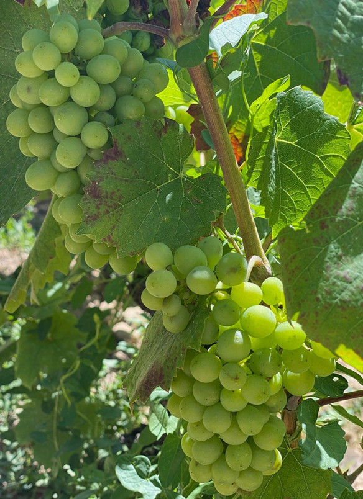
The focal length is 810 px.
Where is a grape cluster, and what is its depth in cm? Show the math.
Pixel: (77, 115)
Edges: (73, 252), (82, 20)
Size in the image = sqrt((82 - 73)^2 + (252 - 20)^2) = 232 px
Actual size: about 12.3 cm
Depth = focal length * actual size / size in the image = 810 * 12.3 / 232 = 42.9 cm
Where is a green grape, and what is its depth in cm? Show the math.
Pixel: (271, 434)
Edges: (261, 448), (281, 419)
Size in the image = sqrt((281 - 261)^2 + (448 - 419)^2) = 35 px
Actual size: about 1.8 cm
Depth = focal length * actual size / size in the image = 810 * 1.8 / 35 = 41.7 cm
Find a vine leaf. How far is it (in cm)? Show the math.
Pixel: (296, 156)
Edges: (275, 236), (312, 93)
Size in the image = sqrt((312 - 275)^2 + (236 - 93)^2) = 148 px
Actual size: about 8.2 cm
Depth = focal length * actual size / size in the image = 810 * 8.2 / 148 = 44.9 cm
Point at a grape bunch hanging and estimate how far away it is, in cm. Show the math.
Pixel: (231, 363)
Edges: (205, 238), (257, 488)
Size in the image = sqrt((257 - 205)^2 + (488 - 238)^2) = 255 px
Actual size: about 13.0 cm
Depth = focal length * actual size / size in the image = 810 * 13.0 / 255 = 41.3 cm
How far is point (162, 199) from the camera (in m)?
0.44
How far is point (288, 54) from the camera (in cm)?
50.4
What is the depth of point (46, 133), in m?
0.43
